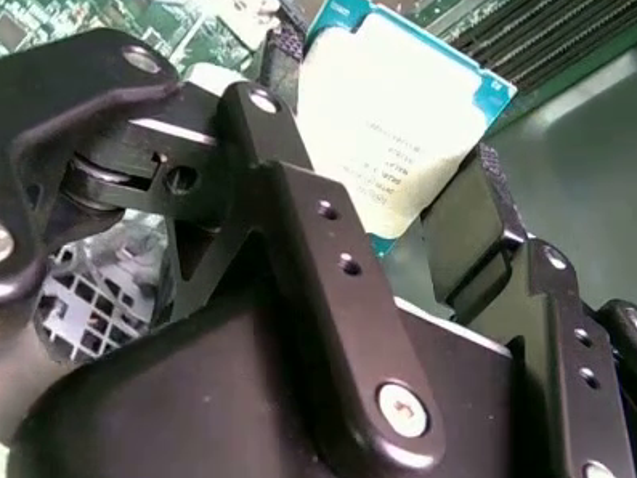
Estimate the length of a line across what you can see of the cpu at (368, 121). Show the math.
True size ≈ 3.9 cm
Edges: (298, 78), (453, 173)
Size in the image = √((453 − 298)² + (173 − 78)²) = 182 px
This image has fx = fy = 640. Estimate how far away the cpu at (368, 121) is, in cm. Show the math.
Depth = focal length × true size / size in the image = 640 × 3.9 / 182 = 13.7 cm
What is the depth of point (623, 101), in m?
0.24
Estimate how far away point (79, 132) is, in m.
0.08
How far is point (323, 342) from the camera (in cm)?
6.5
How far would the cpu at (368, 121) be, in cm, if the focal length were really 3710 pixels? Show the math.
Depth = focal length × true size / size in the image = 3710 × 3.9 / 182 = 79.5 cm
